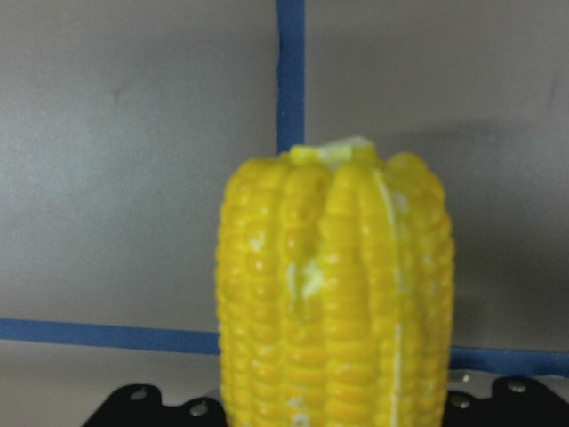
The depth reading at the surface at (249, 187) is 97 mm.
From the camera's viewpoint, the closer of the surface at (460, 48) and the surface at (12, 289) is the surface at (460, 48).
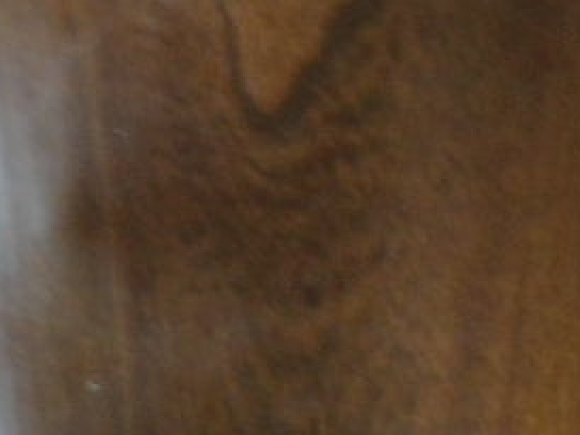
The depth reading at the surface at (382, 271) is 171 mm.
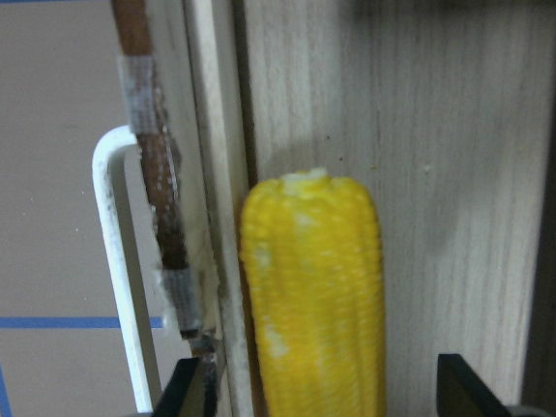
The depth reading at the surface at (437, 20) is 172 mm.
